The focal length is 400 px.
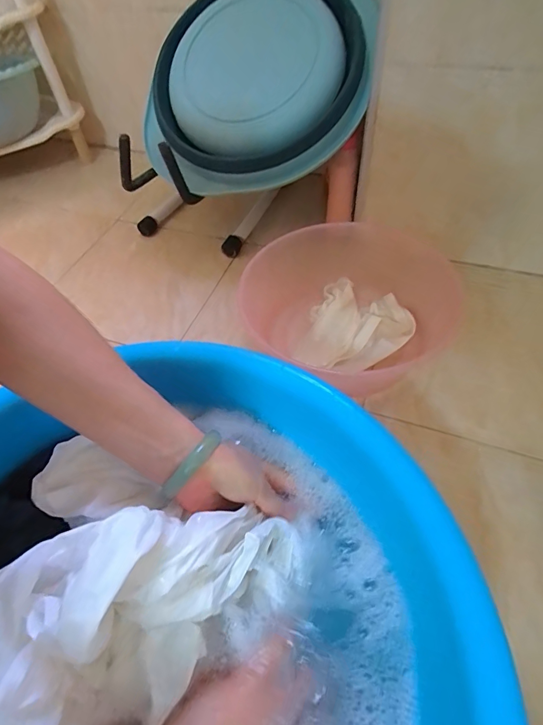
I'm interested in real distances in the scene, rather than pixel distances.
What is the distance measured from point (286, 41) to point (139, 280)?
1.528 feet

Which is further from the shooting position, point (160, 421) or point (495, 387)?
point (495, 387)

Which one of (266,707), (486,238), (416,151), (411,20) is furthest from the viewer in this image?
(486,238)

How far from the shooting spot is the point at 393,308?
613 mm

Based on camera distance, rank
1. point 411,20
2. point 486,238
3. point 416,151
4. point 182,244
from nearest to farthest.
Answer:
point 411,20, point 416,151, point 486,238, point 182,244

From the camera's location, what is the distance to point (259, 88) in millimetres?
705

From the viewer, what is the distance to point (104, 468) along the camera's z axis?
345 mm

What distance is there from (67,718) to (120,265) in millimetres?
668

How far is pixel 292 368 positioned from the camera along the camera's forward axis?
375 millimetres

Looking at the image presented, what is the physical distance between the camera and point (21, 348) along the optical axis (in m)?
0.280

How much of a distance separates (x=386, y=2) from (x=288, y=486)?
1.976 ft

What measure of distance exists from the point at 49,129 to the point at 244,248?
580mm

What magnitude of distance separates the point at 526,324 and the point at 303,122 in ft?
1.545

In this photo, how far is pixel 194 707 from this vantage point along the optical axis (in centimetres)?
28.7

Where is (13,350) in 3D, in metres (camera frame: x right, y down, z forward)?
(-0.182, -0.009, 0.279)

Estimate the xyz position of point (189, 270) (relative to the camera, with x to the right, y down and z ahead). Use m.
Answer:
(-0.153, -0.171, 0.739)

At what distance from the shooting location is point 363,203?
2.348ft

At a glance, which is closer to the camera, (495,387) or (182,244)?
(495,387)

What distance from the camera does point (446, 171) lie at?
0.593m

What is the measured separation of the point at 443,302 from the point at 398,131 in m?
0.260

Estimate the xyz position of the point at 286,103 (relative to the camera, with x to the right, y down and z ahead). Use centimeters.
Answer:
(2.4, -42.9, 65.9)

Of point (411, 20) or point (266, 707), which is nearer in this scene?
point (266, 707)

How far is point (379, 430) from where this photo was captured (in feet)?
1.085
